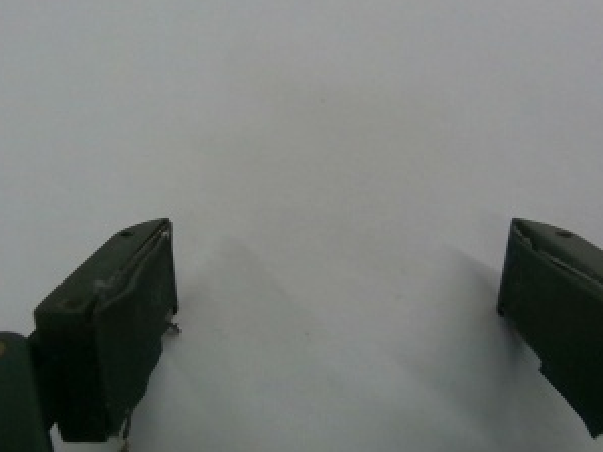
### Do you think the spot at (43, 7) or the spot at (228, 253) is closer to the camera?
The spot at (228, 253) is nearer the lens.

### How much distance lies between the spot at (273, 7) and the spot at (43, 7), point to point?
Straight line: 3.3 inches.

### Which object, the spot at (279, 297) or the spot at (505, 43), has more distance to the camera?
The spot at (505, 43) is further away.

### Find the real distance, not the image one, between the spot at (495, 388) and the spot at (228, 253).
It comes to 2.7 inches.

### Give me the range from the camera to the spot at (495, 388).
3.8 inches.

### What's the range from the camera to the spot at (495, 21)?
Depth: 6.2 inches.

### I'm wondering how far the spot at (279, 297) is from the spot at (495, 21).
My estimate is 5.1 inches.

